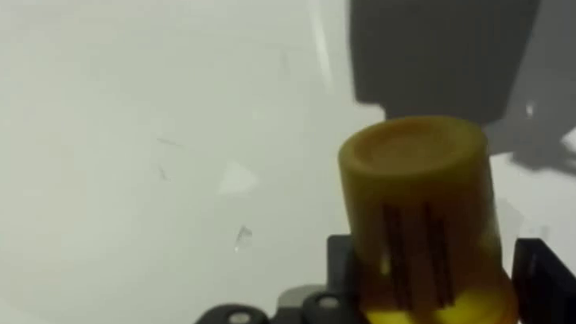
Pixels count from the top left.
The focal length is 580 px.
The range offset of pixel (500, 206) beyond the yellow cup at (424, 230) is 4.3 inches.
Of pixel (124, 72) and pixel (65, 286), the camera is farther from pixel (65, 286).
Seen from the camera, pixel (134, 106) lies further off than pixel (534, 252) by about 3.5 inches.
The depth of pixel (555, 187) is 9.3 inches.
Looking through the camera, pixel (422, 21) is about 7.8 inches away.
The estimated distance from the yellow cup at (424, 230) to pixel (65, 286) is 9.7 inches.
